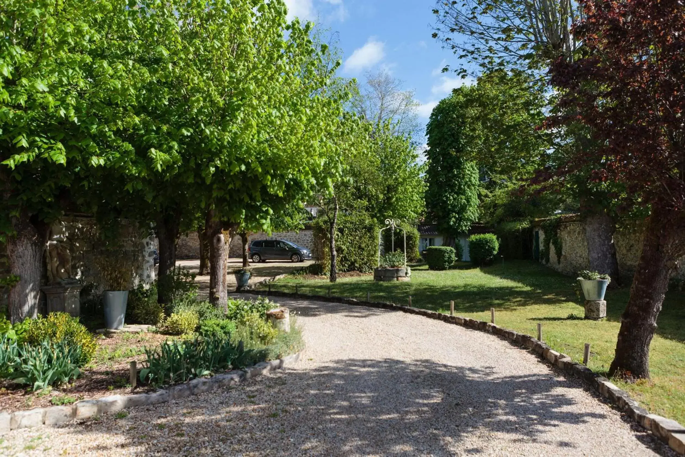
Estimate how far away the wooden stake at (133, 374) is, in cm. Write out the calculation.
Edges: (133, 360), (133, 388)
Real size ≈ 32.3 cm
Size in pixels = 388 − 360 = 28 px
Focal length ≈ 440 px
Distance from the camera = focal length × real size ÷ size in pixels = 440 × 32.3 ÷ 28 = 507.6 cm
